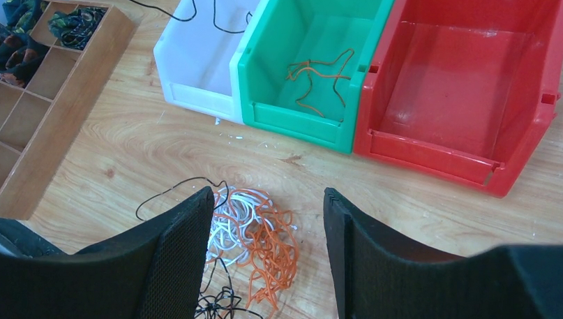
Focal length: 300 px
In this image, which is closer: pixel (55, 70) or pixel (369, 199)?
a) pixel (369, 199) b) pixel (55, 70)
a
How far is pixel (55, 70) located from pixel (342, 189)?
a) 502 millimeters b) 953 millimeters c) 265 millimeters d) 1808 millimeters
a
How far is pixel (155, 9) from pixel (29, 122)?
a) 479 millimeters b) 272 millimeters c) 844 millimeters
b
